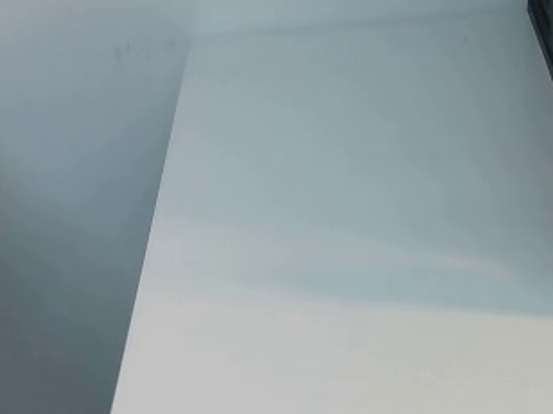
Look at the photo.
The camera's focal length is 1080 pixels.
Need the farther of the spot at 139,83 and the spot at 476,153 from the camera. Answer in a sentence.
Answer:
In this photo, of the spot at 139,83 and the spot at 476,153, the more distant one is the spot at 139,83.
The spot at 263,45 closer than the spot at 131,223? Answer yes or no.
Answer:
Yes
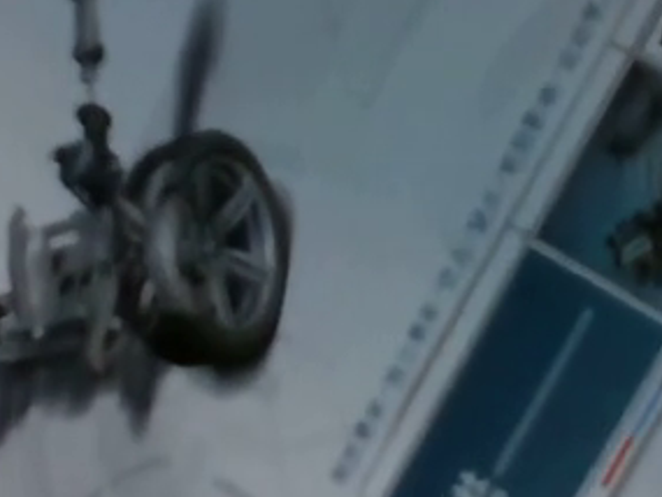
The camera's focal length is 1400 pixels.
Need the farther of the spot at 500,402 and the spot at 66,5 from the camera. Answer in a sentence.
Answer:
In this photo, of the spot at 500,402 and the spot at 66,5, the more distant one is the spot at 66,5.
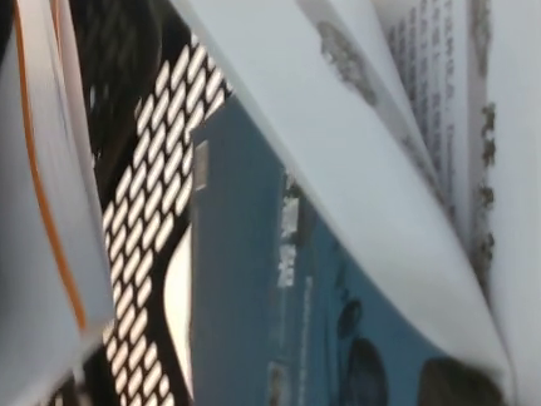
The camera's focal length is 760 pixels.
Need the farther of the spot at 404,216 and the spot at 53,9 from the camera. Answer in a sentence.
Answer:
In this photo, of the spot at 404,216 and the spot at 53,9, the more distant one is the spot at 53,9.
